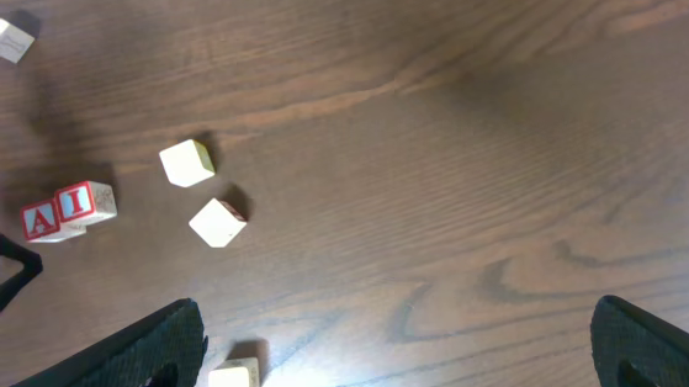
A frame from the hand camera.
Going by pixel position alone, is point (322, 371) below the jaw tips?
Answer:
yes
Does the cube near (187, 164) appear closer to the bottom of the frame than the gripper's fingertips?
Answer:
no
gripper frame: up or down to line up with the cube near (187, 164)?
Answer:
down
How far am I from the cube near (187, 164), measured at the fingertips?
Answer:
31.2 cm
